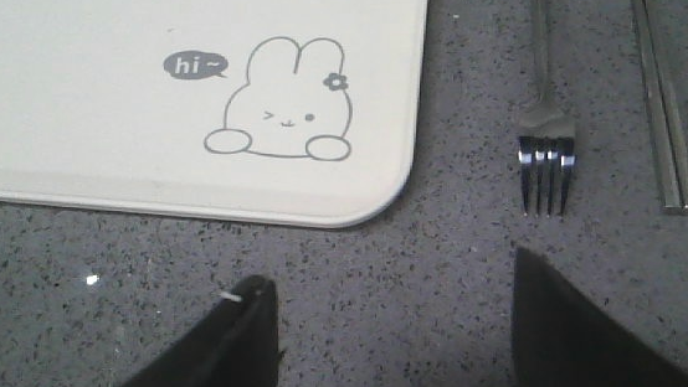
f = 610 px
the fork at pixel (545,153) horizontal side vs hand:
right
tool tip to the fork at pixel (545,153) along axis (cm):
15.3
